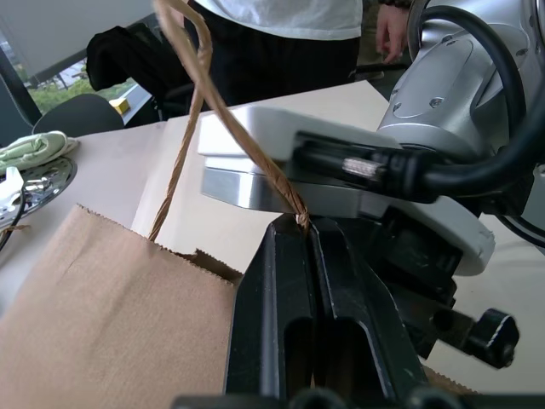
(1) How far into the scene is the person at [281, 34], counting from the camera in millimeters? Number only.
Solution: 721
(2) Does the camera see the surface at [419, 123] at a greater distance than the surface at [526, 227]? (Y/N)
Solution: N
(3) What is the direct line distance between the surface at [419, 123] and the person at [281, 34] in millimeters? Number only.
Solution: 672
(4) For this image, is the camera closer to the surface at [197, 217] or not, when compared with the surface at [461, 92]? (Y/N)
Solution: N
